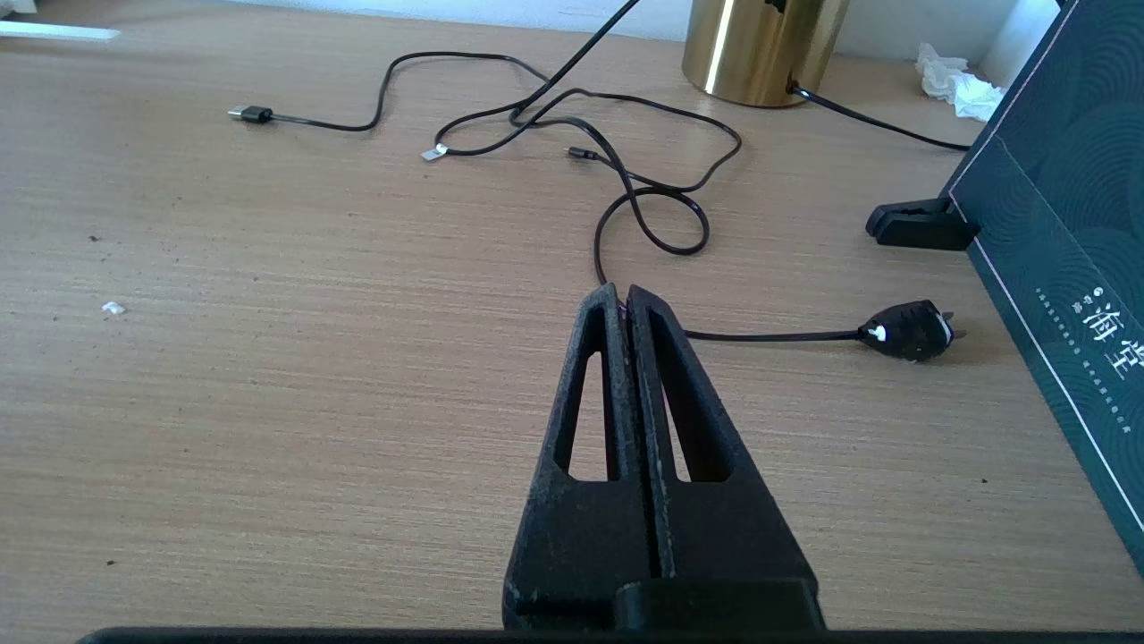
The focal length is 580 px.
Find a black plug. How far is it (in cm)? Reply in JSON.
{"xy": [907, 332], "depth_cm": 32.4}
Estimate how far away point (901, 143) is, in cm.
47.6
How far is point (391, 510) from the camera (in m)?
0.252
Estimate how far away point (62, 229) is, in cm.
34.8
